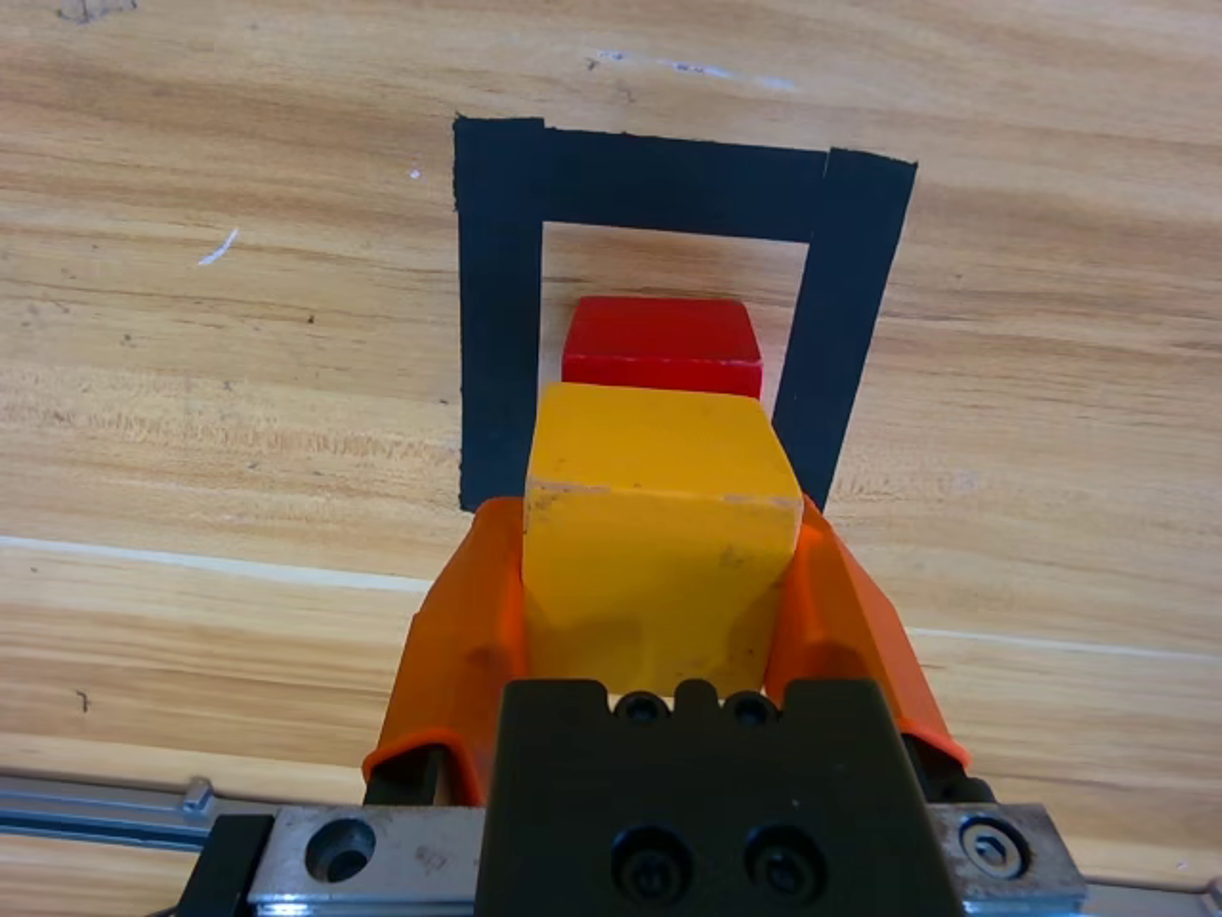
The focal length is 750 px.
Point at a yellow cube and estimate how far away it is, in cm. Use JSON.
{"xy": [659, 526], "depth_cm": 11.4}
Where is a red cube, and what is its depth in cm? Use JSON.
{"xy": [663, 344], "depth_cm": 15.2}
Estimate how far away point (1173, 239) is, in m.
0.169
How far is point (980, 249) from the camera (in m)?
0.173
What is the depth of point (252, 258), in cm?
18.3
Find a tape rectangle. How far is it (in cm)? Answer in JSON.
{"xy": [499, 308], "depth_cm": 18.6}
